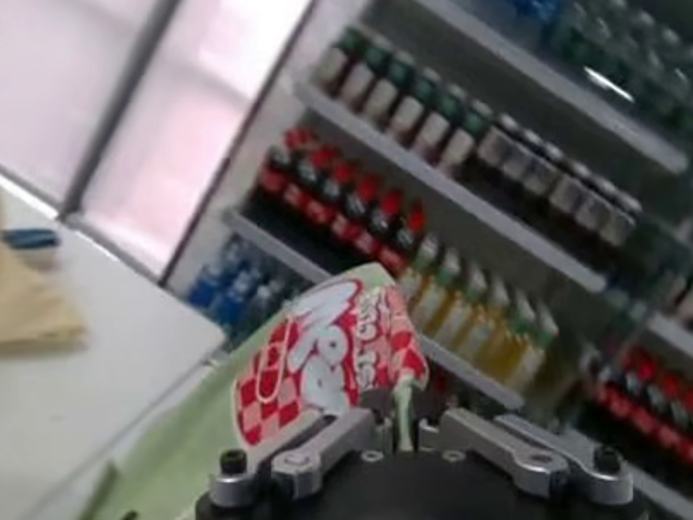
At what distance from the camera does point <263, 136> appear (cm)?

Approximately 140.9 centimeters.

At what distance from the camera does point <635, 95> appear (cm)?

Approximately 133.0 centimeters.

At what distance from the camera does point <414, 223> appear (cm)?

Approximately 142.1 centimeters.

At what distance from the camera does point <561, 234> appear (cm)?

Approximately 139.9 centimeters.

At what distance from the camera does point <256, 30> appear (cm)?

Approximately 201.9 centimeters.

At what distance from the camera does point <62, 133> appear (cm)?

Approximately 218.8 centimeters.

